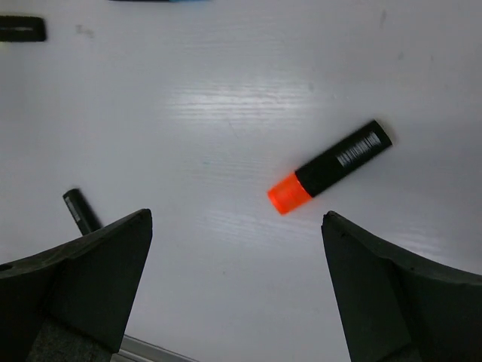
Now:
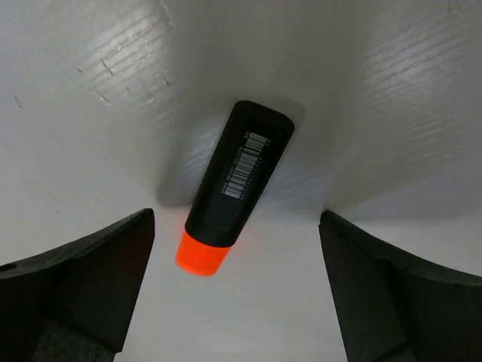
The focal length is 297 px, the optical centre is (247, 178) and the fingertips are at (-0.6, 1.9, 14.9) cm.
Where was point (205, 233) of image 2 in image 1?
[304, 177]
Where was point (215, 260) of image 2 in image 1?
[294, 202]
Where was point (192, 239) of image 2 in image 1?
[295, 176]
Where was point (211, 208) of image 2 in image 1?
[323, 163]
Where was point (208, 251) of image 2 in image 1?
[296, 191]
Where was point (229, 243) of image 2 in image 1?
[314, 193]
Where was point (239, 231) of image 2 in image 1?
[323, 189]
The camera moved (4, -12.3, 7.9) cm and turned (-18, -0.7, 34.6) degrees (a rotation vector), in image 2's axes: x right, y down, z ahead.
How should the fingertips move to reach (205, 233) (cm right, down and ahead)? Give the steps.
In image 1: (304, 177)
Lens distortion: small
Without the rotation = (304, 177) rotated by (18, 0.7, -34.6) degrees = (271, 49)
Parallax in y = 49 − 233 = -184 px
Pixels from centre = 49 − 178 = -129 px
Depth = (focal length × move down − pixels from centre × move ahead) ÷ parallax = (297 × (-12.3) − (-129) × 7.9) ÷ (-184) = (-3653.1 − (-1019.1)) ÷ (-184) = -2634 ÷ (-184) = 14.3 cm
Right of the camera = (x − centre x) × depth ÷ focal length = (205 − 247) × 14.3 ÷ 297 = -2.0 cm
Down from the camera = (y − centre y) × depth ÷ focal length = (233 − 178) × 14.3 ÷ 297 = 2.6 cm
From the fingertips = (right, down, depth) − fingertips = (-2.0, 2.6, 14.3) − (-0.6, 1.9, 14.9) = (-1.4, 0.7, -0.6) cm
If I closed now, would that point be between the fingertips? yes
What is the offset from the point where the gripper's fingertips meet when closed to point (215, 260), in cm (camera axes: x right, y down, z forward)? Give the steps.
In image 1: (294, 202)
Lens distortion: small
Without the rotation = (294, 202) rotated by (18, 0.7, -34.6) degrees = (277, 79)
Parallax in y = 79 − 260 = -181 px
Pixels from centre = 79 − 178 = -99 px
Depth = (focal length × move down − pixels from centre × move ahead) ÷ parallax = (297 × (-12.3) − (-99) × 7.9) ÷ (-181) = (-3653.1 − (-782.1)) ÷ (-181) = -2871 ÷ (-181) = 15.9 cm
Right of the camera = (x − centre x) × depth ÷ focal length = (215 − 247) × 15.9 ÷ 297 = -1.7 cm
Down from the camera = (y − centre y) × depth ÷ focal length = (260 − 178) × 15.9 ÷ 297 = 4.4 cm
From the fingertips = (right, down, depth) − fingertips = (-1.7, 4.4, 15.9) − (-0.6, 1.9, 14.9) = (-1.1, 2.5, 1.0) cm
If I closed now, would that point be between the fingertips? no
